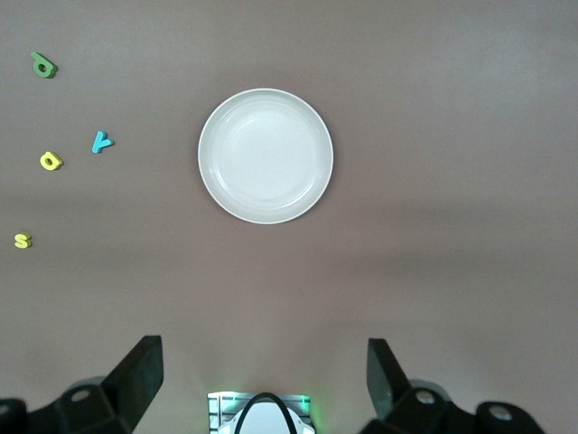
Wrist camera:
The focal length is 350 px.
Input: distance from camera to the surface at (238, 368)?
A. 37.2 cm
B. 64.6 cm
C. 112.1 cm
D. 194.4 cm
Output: B
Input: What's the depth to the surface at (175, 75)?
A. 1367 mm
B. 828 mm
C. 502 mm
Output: C
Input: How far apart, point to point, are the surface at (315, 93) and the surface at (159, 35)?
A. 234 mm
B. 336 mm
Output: A
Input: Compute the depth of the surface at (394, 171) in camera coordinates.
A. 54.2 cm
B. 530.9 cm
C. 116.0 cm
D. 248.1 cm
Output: A
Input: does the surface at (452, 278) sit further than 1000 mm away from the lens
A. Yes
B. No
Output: B
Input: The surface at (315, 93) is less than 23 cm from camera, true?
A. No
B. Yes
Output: A
